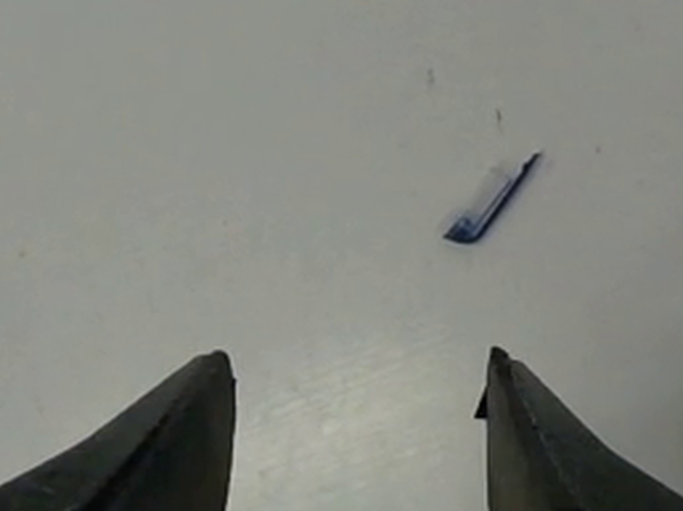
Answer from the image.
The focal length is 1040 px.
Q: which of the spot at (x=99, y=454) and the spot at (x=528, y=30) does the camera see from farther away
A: spot at (x=528, y=30)
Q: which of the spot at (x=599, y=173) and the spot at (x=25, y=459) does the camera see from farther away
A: spot at (x=25, y=459)
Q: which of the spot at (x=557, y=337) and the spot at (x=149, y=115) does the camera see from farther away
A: spot at (x=149, y=115)
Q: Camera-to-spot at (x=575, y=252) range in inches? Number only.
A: 16.3
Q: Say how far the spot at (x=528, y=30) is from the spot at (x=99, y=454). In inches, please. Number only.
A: 14.3
